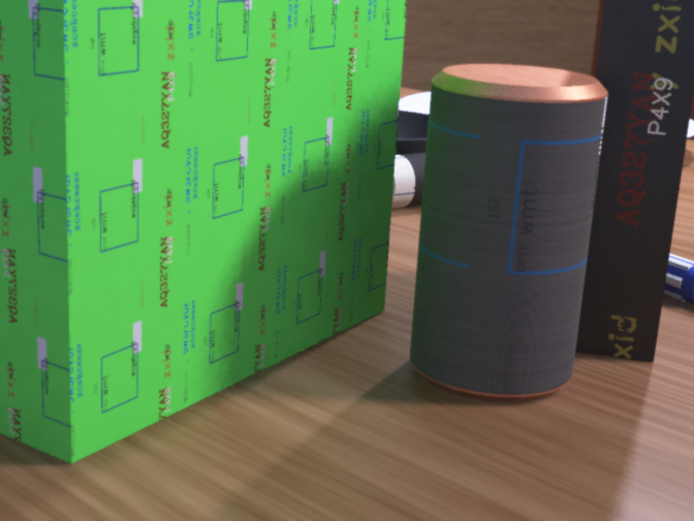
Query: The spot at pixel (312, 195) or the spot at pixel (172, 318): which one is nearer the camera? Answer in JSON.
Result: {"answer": "spot at pixel (172, 318)"}
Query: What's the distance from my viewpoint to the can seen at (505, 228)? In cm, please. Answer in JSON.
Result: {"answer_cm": 41.4}
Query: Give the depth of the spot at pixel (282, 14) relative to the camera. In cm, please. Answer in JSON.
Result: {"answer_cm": 41.4}
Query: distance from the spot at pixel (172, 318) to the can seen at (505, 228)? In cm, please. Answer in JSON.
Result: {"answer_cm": 12.5}
